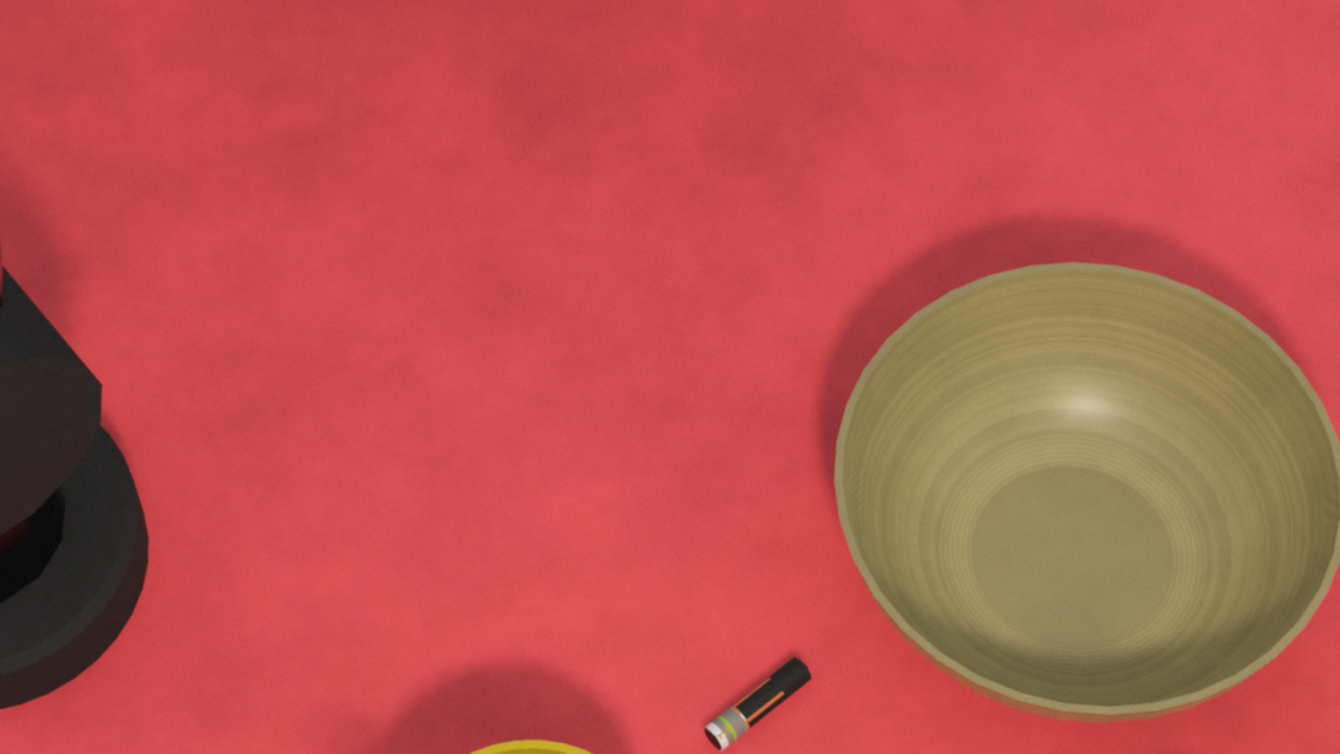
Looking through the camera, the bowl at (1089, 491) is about 46.4 in away.
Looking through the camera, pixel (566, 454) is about 46.9 in away.
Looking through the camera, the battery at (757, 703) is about 44.4 in away.
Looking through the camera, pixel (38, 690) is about 44.5 in away.
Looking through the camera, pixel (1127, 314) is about 46.1 in away.
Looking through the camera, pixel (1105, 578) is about 45.7 in away.
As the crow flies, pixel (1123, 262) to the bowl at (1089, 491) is 4.3 in.
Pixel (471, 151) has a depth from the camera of 49.7 in.
